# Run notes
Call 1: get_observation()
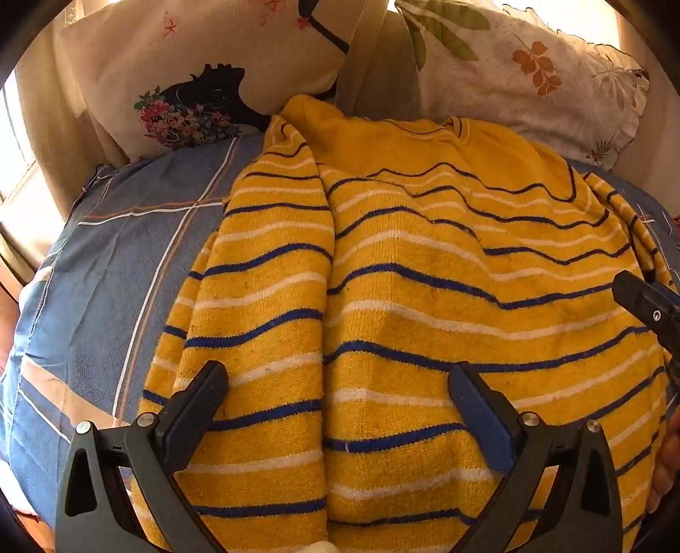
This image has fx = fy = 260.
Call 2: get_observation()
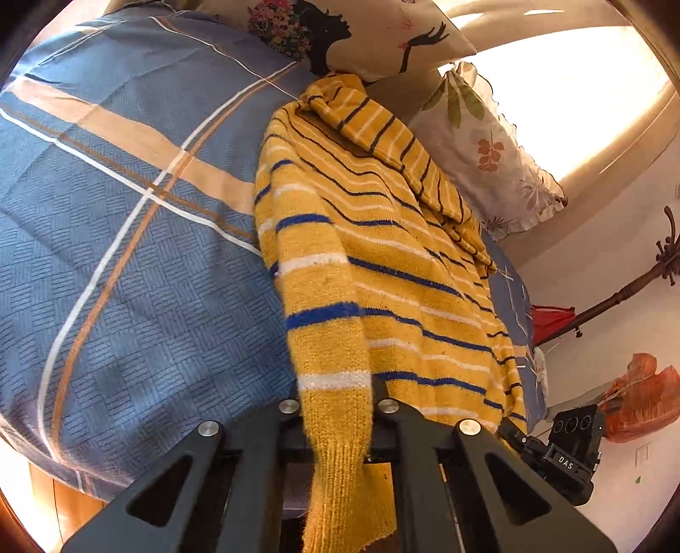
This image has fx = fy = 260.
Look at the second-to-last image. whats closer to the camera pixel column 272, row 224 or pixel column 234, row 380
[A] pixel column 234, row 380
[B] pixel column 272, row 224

A

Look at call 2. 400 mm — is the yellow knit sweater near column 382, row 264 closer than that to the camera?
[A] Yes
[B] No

A

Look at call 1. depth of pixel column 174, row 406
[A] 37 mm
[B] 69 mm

B

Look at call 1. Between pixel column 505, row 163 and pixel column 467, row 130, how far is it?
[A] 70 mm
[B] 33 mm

A

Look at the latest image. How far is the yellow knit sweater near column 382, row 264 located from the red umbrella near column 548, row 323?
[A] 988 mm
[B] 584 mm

A

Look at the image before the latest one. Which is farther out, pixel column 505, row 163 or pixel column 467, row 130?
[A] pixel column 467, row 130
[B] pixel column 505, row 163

A

